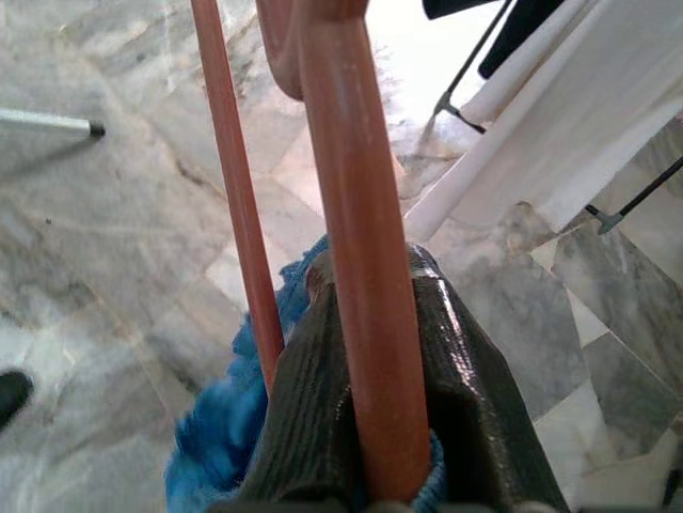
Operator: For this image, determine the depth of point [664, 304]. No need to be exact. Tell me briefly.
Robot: Measured from the camera, point [664, 304] is 1100 millimetres away.
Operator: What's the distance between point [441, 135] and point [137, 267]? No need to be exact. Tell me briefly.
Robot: The 3D distance between point [441, 135] and point [137, 267] comes to 837 millimetres.
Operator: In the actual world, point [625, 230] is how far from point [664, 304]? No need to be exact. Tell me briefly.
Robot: The distance separating point [625, 230] and point [664, 304] is roughly 216 millimetres.
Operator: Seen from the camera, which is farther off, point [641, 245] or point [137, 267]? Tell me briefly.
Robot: Measured from the camera, the farther of point [641, 245] and point [137, 267] is point [641, 245].
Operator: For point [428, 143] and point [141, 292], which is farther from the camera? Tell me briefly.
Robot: Depth comparison of point [428, 143] and point [141, 292]: the farther is point [428, 143].
